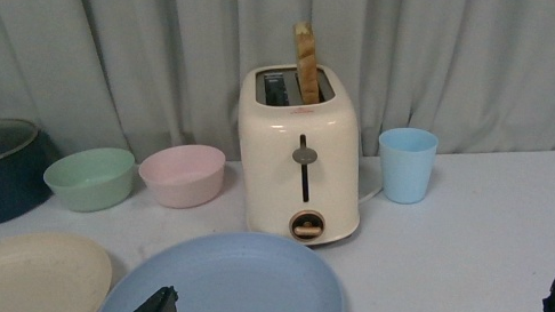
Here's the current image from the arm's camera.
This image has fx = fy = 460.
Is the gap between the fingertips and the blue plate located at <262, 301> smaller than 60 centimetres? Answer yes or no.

Yes.

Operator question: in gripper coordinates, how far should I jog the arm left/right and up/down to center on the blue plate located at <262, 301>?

5.4 centimetres left / 25.9 centimetres down.

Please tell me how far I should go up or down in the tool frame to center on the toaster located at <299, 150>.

12.7 centimetres down.

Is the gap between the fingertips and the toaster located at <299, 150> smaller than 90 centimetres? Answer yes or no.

Yes.

